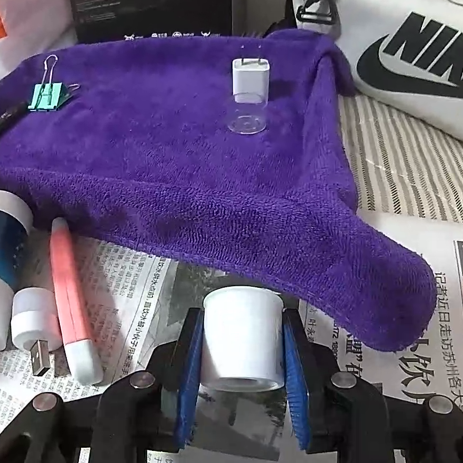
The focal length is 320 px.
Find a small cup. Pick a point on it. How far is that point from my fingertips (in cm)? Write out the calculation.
Where the fingertips would meet: at (245, 325), depth ≈ 12.9 cm
Small cup: at (246, 110), depth ≈ 22.3 cm
Forward = object depth − fingertip depth = 22.3 − 12.9 = 9.4 cm
Right of the fingertips ≈ 0.1 cm
Down from the fingertips ≈ -12.8 cm
Straight-line distance = √(forward² + right² + down²) = √(9.4² + 0.1² + (-12.8)²) = 15.9 cm
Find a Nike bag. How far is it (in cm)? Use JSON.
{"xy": [448, 27], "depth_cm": 15.7}
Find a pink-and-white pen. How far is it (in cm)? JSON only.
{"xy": [79, 347], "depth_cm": 10.5}
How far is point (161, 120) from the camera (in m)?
0.218
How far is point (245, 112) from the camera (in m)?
0.221
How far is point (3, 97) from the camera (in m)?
0.246
